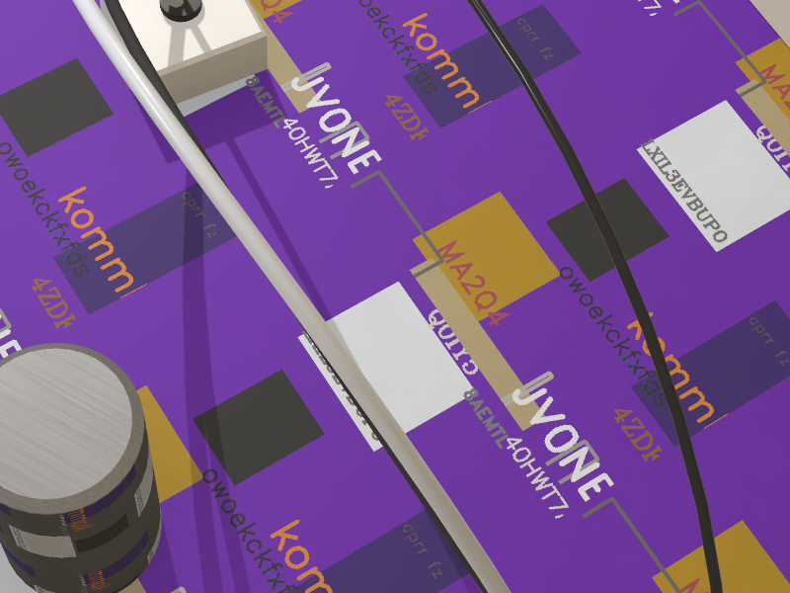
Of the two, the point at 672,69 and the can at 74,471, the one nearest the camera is the can at 74,471.
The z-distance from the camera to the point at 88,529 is 67 cm.
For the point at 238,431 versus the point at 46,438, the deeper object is the point at 238,431.
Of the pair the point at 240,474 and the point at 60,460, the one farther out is the point at 240,474.
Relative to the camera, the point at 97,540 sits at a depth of 69 cm.
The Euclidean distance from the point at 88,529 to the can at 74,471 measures 3 cm.
